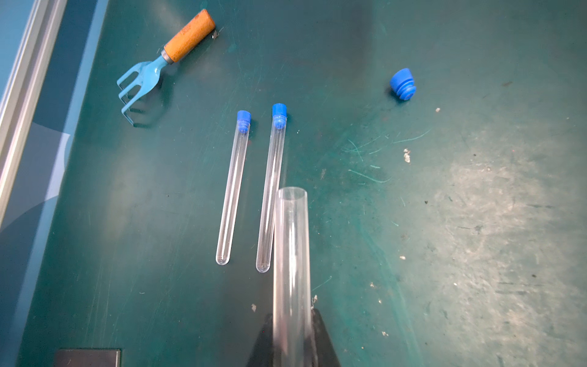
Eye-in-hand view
A string stretched from point (77, 102) to point (160, 321) would measure 0.443m.
A string stretched from point (110, 237) to point (268, 250) would measure 0.251m.
A string stretched from point (52, 276) to point (354, 113) would measure 0.499m.
